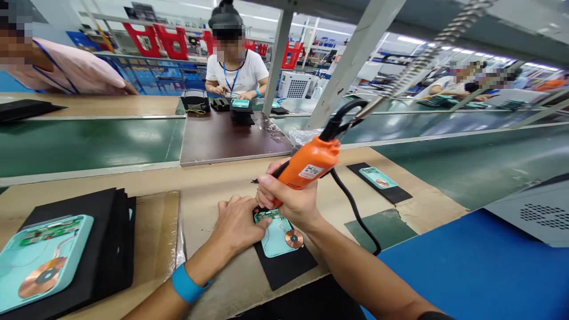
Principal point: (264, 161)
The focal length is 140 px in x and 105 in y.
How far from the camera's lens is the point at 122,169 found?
417mm

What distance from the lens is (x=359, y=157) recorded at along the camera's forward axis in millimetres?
587

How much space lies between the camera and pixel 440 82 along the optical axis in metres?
2.194

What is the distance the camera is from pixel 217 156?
6.669ft

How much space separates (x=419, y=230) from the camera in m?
0.364

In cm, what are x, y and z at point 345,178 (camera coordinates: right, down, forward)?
(27.8, 7.5, 47.9)

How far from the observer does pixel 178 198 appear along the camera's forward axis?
1.128 feet

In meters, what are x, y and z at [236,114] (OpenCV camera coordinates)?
(-0.127, -0.298, 0.657)

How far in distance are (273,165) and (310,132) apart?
331mm

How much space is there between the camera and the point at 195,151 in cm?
164.5

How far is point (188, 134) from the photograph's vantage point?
1.532 m

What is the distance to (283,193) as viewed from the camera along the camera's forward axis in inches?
6.65

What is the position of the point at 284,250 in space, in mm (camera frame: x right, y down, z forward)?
(40, 225, 269)
